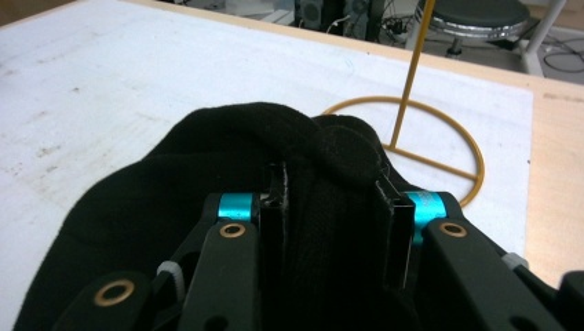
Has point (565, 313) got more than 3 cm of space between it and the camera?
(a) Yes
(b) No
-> a
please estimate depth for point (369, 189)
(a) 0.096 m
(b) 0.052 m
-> a
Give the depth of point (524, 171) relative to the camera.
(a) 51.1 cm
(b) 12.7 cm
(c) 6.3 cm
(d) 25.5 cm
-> d
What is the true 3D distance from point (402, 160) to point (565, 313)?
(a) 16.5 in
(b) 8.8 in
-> b
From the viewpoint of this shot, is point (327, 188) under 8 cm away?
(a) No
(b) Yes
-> a
